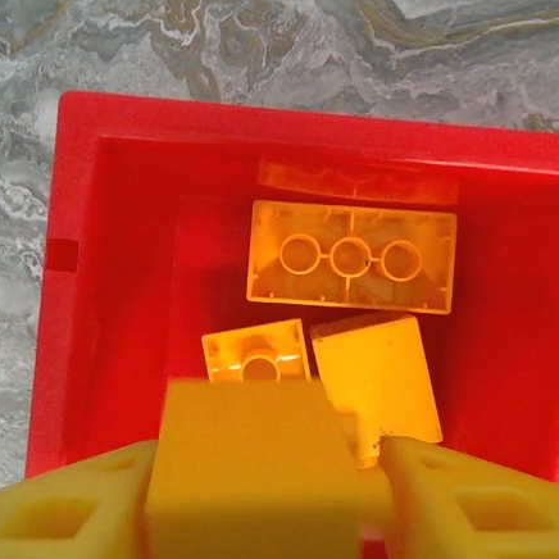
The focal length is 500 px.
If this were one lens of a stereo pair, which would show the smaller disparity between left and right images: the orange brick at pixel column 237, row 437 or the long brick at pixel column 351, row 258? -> The long brick
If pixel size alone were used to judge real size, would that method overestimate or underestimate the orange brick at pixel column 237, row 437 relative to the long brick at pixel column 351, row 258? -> Overestimate
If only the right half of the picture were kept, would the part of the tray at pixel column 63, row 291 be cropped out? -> Yes
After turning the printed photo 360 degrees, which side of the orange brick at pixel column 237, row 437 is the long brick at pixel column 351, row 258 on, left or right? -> Right
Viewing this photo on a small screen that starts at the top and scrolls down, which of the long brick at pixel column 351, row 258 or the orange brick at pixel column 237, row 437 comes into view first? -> The long brick
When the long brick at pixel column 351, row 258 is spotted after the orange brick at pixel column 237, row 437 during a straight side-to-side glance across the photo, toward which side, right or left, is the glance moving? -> Right
